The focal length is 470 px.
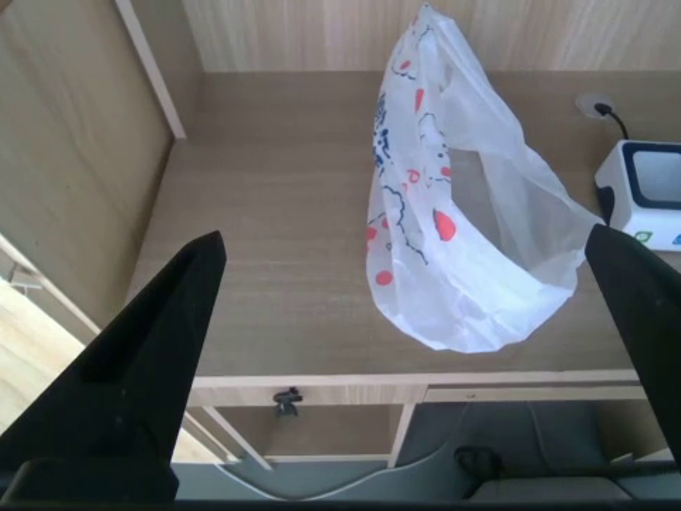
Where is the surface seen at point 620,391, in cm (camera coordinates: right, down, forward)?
(32.8, 15.9, 54.5)

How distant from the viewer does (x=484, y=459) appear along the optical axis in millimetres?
1068

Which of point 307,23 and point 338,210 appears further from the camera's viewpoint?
point 307,23

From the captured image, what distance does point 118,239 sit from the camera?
0.53m

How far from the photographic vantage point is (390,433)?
3.121 feet

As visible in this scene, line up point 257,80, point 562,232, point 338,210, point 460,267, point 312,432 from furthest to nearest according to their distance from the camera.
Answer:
point 312,432 > point 257,80 > point 338,210 > point 562,232 > point 460,267

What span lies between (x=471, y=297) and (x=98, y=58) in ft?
1.42

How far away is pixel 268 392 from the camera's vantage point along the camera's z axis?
49.7 centimetres

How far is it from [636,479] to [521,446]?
0.860ft

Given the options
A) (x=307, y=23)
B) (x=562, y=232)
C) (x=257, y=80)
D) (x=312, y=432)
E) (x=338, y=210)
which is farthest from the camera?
(x=312, y=432)

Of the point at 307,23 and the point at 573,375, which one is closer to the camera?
the point at 573,375

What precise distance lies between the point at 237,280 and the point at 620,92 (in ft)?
2.03

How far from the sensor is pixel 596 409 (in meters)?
1.11

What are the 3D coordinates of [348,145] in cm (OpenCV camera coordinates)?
(0.9, -14.5, 63.9)

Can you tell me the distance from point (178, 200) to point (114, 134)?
0.10 metres

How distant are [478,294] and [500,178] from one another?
0.22 meters

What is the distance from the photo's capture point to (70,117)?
448mm

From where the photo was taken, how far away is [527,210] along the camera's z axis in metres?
0.54

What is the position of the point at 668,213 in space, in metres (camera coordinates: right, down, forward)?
(0.349, -0.044, 0.495)

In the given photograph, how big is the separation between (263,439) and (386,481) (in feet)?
0.98

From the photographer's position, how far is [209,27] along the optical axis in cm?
67.1

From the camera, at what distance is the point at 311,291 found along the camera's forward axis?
0.51m

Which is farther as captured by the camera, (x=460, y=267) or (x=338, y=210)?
(x=338, y=210)
